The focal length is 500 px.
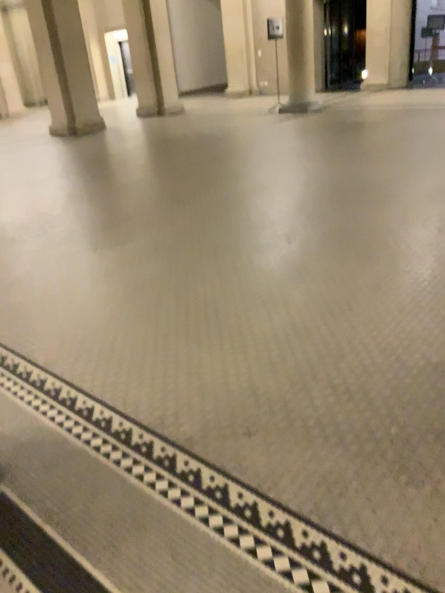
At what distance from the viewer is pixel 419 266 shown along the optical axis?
10.2ft

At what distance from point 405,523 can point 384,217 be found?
289cm

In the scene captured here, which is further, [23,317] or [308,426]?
[23,317]

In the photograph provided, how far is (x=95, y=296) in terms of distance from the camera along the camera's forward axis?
3.18 metres

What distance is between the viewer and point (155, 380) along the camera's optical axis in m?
2.30

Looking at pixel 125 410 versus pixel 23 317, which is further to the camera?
pixel 23 317

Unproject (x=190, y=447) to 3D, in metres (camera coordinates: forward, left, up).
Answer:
(1.87, 0.12, -0.59)

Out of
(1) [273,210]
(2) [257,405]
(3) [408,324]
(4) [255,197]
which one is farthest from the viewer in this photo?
(4) [255,197]

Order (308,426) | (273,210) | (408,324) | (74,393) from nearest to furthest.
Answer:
(308,426) → (74,393) → (408,324) → (273,210)

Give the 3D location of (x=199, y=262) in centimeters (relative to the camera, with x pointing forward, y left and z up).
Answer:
(353, 16, 20)

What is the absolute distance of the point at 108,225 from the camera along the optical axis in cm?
453

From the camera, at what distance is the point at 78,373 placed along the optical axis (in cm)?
240

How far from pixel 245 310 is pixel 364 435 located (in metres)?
1.13

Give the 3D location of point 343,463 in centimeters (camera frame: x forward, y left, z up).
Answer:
(173, -42, -60)

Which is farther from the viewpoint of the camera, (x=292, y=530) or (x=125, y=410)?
(x=125, y=410)

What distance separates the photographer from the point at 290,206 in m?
4.47

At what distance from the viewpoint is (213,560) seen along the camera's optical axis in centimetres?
144

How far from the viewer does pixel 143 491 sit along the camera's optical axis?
5.55ft

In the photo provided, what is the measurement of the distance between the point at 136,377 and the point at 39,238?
8.40 ft

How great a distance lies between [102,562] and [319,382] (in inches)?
43.9

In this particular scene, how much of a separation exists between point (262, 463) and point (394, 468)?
0.45m

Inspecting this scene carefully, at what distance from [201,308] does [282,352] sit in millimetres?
677

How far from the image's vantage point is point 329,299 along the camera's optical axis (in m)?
2.83
